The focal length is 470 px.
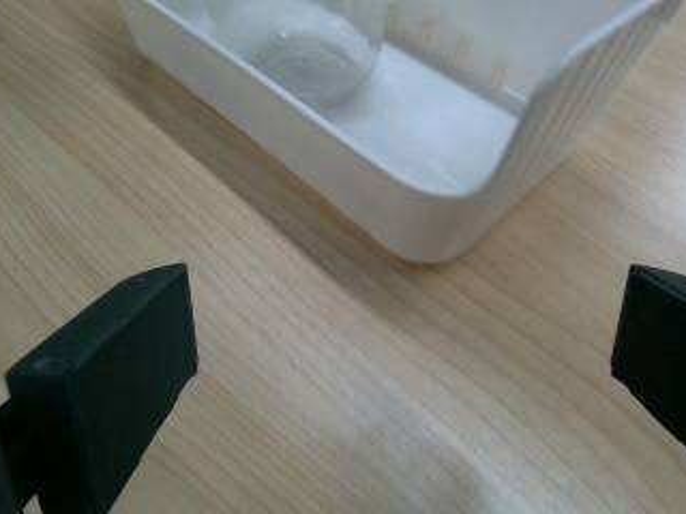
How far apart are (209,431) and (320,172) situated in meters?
0.098

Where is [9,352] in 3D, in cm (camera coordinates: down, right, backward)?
(3.2, -11.0, -15.8)

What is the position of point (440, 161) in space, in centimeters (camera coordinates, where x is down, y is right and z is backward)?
(-4.5, 4.6, -21.7)

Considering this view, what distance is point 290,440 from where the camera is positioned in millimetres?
144

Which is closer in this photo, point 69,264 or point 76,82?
point 69,264

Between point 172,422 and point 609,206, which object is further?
point 609,206

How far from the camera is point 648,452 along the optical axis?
0.145m

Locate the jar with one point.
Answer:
(309,50)

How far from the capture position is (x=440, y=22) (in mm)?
251

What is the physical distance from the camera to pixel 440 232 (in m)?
0.158

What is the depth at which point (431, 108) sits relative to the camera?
240 millimetres

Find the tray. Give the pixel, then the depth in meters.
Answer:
[423, 215], 0.150 meters

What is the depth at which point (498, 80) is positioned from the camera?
0.240 meters

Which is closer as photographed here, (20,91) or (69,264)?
(69,264)

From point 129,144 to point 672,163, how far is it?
26.4cm

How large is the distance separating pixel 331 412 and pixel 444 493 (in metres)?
0.042

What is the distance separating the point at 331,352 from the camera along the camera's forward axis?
0.531 ft

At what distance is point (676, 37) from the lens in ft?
0.975
